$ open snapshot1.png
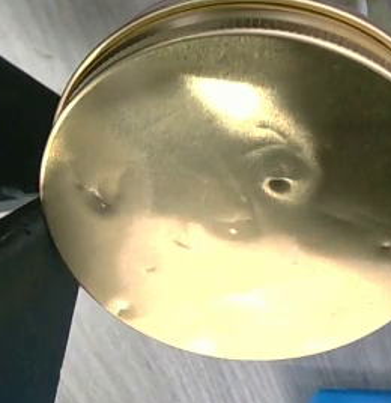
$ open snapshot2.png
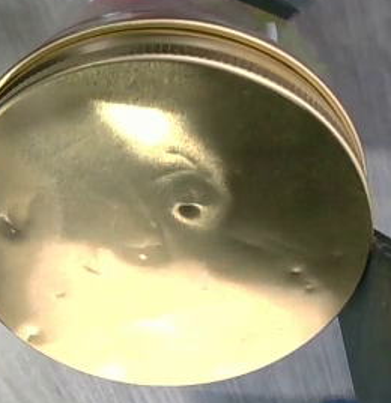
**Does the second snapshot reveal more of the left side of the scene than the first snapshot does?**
no

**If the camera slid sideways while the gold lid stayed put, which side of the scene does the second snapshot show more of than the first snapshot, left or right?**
right

